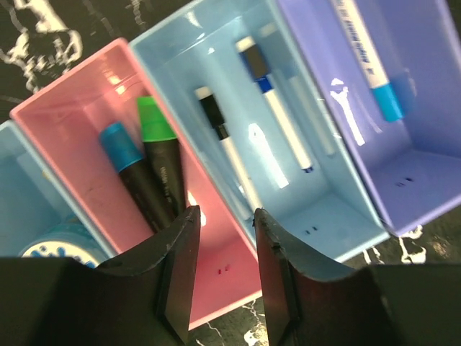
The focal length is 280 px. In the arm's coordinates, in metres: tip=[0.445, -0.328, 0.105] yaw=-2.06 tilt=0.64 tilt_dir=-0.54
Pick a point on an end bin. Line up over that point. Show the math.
End bin: at (16, 169)
Spot straight below the gripper: (227, 201)
Offset right in the image ≈ -0.159 m
Offset up in the image ≈ 0.007 m
Image right, in the arm's axes = (cos(yaw), sin(yaw)) = (cos(-2.06), sin(-2.06)) = (-0.470, -0.883)
Image up, in the arm's axes = (-sin(yaw), cos(yaw)) = (0.883, -0.470)
Move = offset right * image right + offset up * image up = -0.159 * (-0.470, -0.883) + 0.007 * (0.883, -0.470) = (0.081, 0.137) m
New position = tip + move = (0.445, -0.328) + (0.081, 0.137) = (0.526, -0.191) m
Length of the move = sqrt(0.081^2 + 0.137^2) = 0.159 m
Lined up before moving (within 0.02 m)? 0.159 >= 0.02, so no
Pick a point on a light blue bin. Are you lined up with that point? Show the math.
Light blue bin: at (180, 43)
Spot straight below the gripper: (227, 201)
Offset right in the image ≈ -0.031 m
Offset up in the image ≈ 0.094 m
Image right, in the arm's axes = (cos(yaw), sin(yaw)) = (cos(-2.06), sin(-2.06)) = (-0.470, -0.883)
Image up, in the arm's axes = (-sin(yaw), cos(yaw)) = (0.883, -0.470)
Move = offset right * image right + offset up * image up = -0.031 * (-0.470, -0.883) + 0.094 * (0.883, -0.470) = (0.098, -0.017) m
New position = tip + move = (0.445, -0.328) + (0.098, -0.017) = (0.543, -0.345) m
Length of the move = sqrt(0.098^2 + (-0.017)^2) = 0.099 m
Lined up (within 0.02 m)? 0.099 >= 0.02, so no
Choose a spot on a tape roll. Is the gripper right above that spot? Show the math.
Tape roll: at (61, 244)
Spot straight below the gripper: (227, 201)
Offset right in the image ≈ -0.098 m
Offset up in the image ≈ -0.026 m
Image right, in the arm's axes = (cos(yaw), sin(yaw)) = (cos(-2.06), sin(-2.06)) = (-0.470, -0.883)
Image up, in the arm's axes = (-sin(yaw), cos(yaw)) = (0.883, -0.470)
Move = offset right * image right + offset up * image up = -0.098 * (-0.470, -0.883) + (-0.026) * (0.883, -0.470) = (0.023, 0.099) m
New position = tip + move = (0.445, -0.328) + (0.023, 0.099) = (0.468, -0.229) m
Length of the move = sqrt(0.023^2 + 0.099^2) = 0.102 m
Lined up (within 0.02 m)? 0.102 >= 0.02, so no
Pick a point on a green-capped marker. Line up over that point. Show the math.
Green-capped marker: at (160, 148)
Spot straight below the gripper: (227, 201)
Offset right in the image ≈ -0.049 m
Offset up in the image ≈ 0.024 m
Image right, in the arm's axes = (cos(yaw), sin(yaw)) = (cos(-2.06), sin(-2.06)) = (-0.470, -0.883)
Image up, in the arm's axes = (-sin(yaw), cos(yaw)) = (0.883, -0.470)
Move = offset right * image right + offset up * image up = -0.049 * (-0.470, -0.883) + 0.024 * (0.883, -0.470) = (0.044, 0.032) m
New position = tip + move = (0.445, -0.328) + (0.044, 0.032) = (0.489, -0.296) m
Length of the move = sqrt(0.044^2 + 0.032^2) = 0.054 m
Lined up before moving (within 0.02 m)? 0.054 >= 0.02, so no
